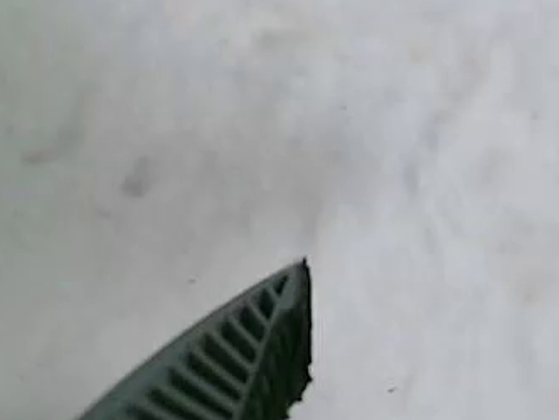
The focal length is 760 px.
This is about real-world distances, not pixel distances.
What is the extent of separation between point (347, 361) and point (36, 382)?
71 millimetres

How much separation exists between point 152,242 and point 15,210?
0.033 meters

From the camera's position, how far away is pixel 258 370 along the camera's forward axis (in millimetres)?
105

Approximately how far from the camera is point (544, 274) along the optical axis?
172 mm

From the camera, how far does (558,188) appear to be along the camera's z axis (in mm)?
171

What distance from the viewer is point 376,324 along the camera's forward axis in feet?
0.579

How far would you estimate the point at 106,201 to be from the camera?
0.182 m

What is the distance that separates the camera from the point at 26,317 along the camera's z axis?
185mm

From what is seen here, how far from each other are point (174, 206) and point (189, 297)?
0.069ft

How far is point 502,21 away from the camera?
171mm

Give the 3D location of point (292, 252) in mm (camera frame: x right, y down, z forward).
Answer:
(3, 10, 178)

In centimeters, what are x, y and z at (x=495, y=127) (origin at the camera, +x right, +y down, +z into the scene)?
(5.0, -1.9, 17.2)

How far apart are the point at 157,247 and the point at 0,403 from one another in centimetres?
5.0

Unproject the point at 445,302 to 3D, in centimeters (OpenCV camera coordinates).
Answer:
(3.8, 2.1, 17.5)

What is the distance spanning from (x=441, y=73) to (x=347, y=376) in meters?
0.073

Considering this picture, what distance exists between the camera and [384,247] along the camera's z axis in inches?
6.91

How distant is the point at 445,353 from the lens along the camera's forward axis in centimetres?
17.5

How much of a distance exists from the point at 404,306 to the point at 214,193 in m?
0.051
